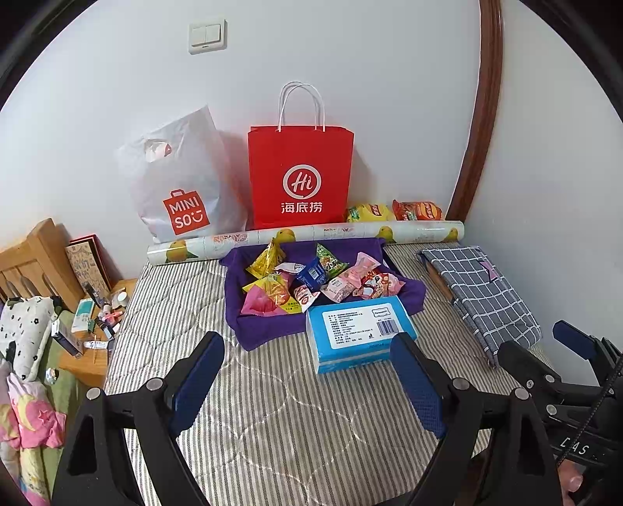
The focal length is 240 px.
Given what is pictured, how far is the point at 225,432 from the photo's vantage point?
0.249m

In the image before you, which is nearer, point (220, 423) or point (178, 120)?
point (220, 423)

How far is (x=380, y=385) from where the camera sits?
31.4cm

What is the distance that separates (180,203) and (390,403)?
0.536 m

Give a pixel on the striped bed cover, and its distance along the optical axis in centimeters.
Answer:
[272, 408], 28.4 centimeters

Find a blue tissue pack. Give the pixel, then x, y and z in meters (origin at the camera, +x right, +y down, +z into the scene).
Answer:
(358, 334), at (0.072, 0.089, 0.319)

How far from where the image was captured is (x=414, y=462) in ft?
0.712

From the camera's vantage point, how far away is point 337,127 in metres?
0.509

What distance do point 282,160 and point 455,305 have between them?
47.3cm

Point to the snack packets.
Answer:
(311,280)

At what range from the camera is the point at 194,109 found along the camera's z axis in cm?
41.6

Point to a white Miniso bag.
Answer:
(179, 182)

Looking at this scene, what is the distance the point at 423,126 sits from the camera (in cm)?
53.6

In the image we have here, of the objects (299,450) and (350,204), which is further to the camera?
(350,204)

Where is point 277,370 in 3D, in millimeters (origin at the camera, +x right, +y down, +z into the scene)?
(-45, 148, 331)

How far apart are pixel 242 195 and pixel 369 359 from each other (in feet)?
1.618

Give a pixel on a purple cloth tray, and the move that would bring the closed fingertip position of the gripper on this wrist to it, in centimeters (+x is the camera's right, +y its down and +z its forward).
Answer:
[264,331], offset (-6.6, 6.0, 23.2)

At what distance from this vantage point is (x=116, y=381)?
0.886 feet

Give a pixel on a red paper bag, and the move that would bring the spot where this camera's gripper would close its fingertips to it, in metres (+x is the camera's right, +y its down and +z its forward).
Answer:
(300, 175), offset (-0.015, -0.239, 0.355)

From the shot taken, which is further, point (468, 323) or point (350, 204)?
point (350, 204)

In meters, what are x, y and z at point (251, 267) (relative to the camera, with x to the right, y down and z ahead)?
(-0.115, -0.005, 0.484)

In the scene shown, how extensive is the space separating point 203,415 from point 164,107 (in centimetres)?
62.6

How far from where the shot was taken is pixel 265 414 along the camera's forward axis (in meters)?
0.277
